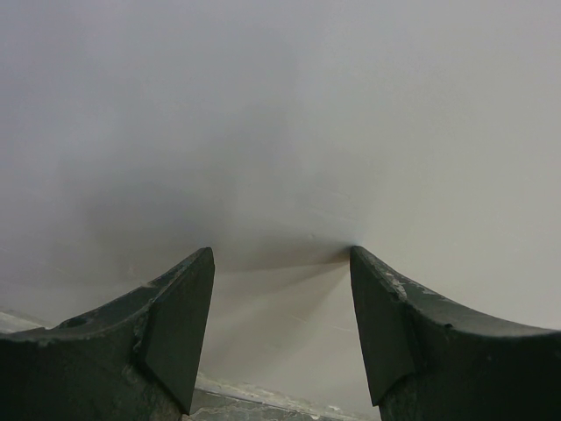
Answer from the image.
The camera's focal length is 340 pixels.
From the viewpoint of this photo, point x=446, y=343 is 6.1 cm away.
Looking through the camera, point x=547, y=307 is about 17.4 cm away.
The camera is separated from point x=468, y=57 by 8.9 cm.
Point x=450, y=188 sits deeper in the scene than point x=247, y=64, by 2.7 cm.
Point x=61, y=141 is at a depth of 11.6 cm.
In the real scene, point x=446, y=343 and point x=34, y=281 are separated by 20.3 cm, point to point.
